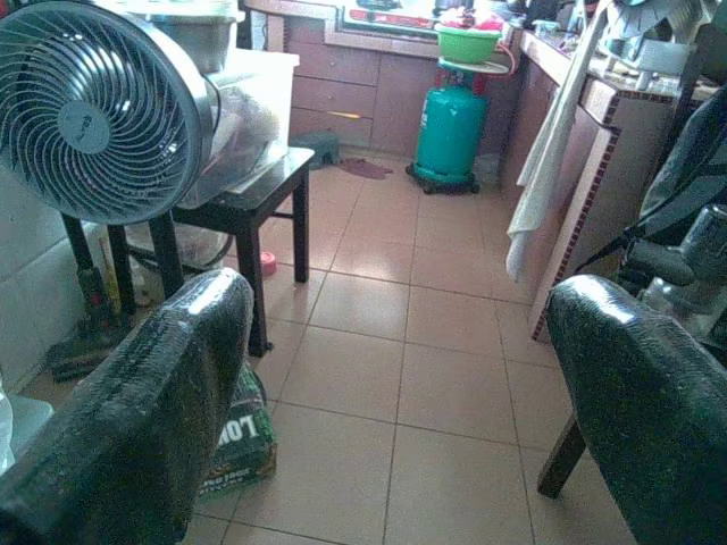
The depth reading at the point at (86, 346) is 993 millimetres.
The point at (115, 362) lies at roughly 61 millimetres from the camera.
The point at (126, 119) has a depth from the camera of 523 millimetres.
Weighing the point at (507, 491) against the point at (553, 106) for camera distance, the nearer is the point at (507, 491).
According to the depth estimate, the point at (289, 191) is 1068 millimetres from the camera.
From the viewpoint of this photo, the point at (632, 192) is 986 millimetres away.
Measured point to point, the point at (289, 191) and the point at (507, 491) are 777 millimetres apart.
